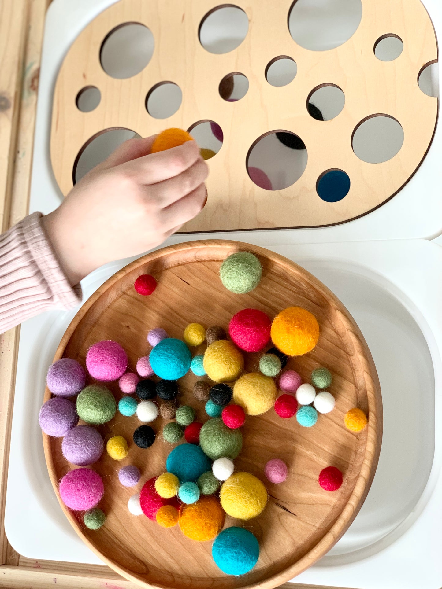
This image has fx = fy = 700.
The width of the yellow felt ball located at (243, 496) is 39 millimeters.
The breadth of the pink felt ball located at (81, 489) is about 39 millimeters.
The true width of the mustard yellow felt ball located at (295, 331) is 41 millimeters.
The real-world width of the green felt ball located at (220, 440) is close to 39 millimeters.
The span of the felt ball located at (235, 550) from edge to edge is 39 millimeters.
